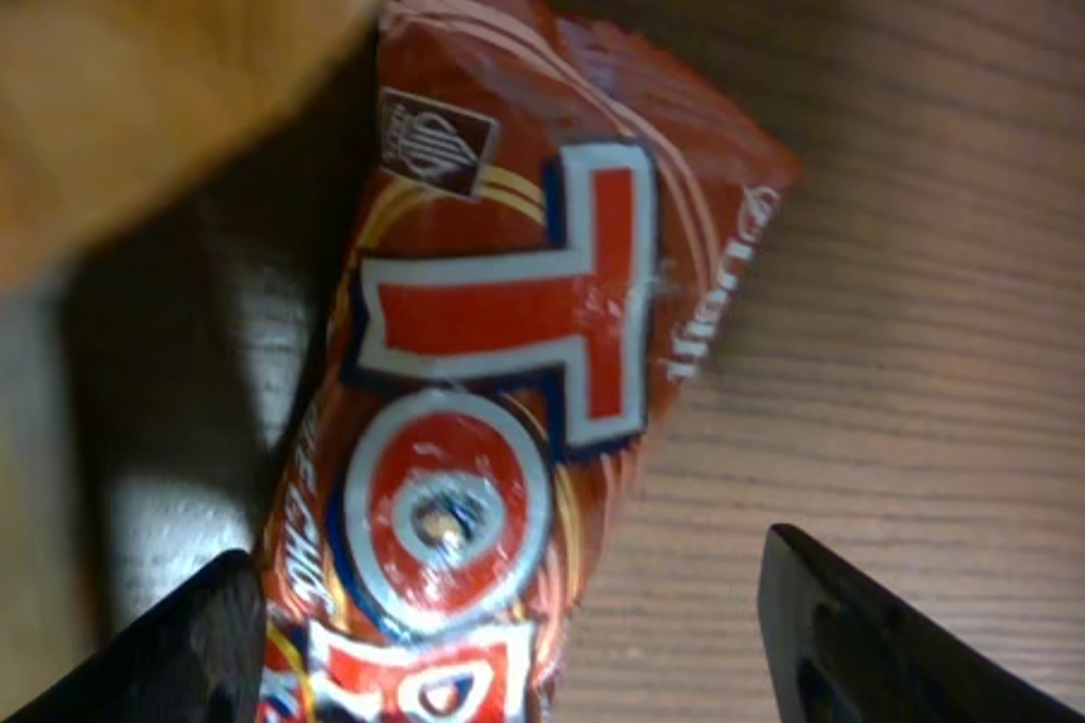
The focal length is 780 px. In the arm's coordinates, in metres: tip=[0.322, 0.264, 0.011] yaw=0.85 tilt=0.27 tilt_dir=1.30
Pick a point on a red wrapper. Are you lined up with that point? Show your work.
Red wrapper: pixel (495, 399)
Going straight down, the gripper lands at: (485, 611)
Gap right in the picture: about 0.002 m
Gap up in the picture: about 0.028 m
Picture right, in the arm's axes = (cos(yaw), sin(yaw)) = (cos(0.85), sin(0.85)) = (0.660, 0.751)
Picture up, in the arm's axes = (-sin(yaw), cos(yaw)) = (-0.751, 0.660)
Move = gap right * picture right + gap up * picture up = 0.002 * (0.660, 0.751) + 0.028 * (-0.751, 0.660) = (-0.020, 0.020) m
Goal = tip + move = (0.322, 0.264) + (-0.020, 0.020) = (0.302, 0.284) m
Distance to move = sqrt((-0.020)^2 + 0.020^2) = 0.028 m
Lined up (within 0.02 m)? 0.028 >= 0.02, so no
